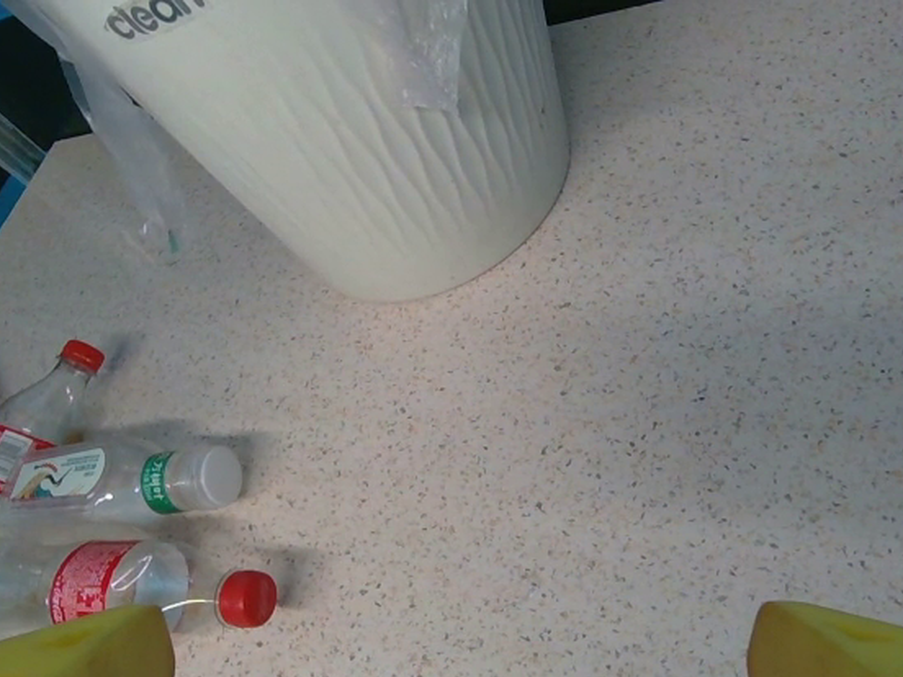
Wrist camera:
What gripper opening do I need for the red cap @ (247, 589) in cm?
3.0 centimetres

